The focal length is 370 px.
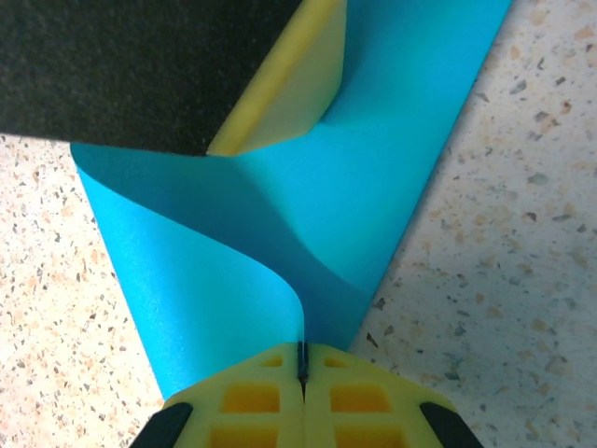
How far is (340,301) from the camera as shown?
96mm

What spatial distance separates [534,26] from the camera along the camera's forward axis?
0.256 feet

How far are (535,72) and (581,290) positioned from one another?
0.05 m

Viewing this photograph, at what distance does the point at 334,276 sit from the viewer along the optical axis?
9.6cm

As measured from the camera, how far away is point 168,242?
4.31 inches

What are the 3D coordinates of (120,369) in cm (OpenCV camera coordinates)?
(-6.4, 5.0, 12.9)

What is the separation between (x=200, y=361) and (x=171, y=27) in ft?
0.30

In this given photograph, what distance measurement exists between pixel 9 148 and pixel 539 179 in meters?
0.18

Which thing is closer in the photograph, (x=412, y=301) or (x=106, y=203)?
(x=412, y=301)

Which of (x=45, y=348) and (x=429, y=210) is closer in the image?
(x=429, y=210)

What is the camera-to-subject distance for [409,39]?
8.5cm

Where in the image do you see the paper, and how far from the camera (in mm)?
[215, 253], 106 mm

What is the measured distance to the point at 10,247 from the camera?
14.6 cm

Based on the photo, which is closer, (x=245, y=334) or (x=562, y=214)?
(x=562, y=214)

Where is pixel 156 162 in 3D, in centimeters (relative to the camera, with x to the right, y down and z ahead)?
(-4.3, -2.0, 10.9)

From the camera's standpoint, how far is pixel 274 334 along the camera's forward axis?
102mm

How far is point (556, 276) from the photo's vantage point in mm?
80

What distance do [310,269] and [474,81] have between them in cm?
6.0
